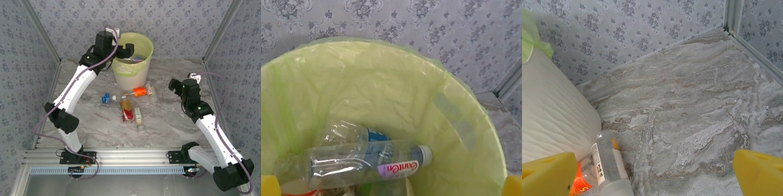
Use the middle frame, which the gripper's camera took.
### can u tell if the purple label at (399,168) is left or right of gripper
right

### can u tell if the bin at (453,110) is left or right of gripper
right

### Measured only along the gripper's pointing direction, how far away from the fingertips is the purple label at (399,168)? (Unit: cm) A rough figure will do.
17

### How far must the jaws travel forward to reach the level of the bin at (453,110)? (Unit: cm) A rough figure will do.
18

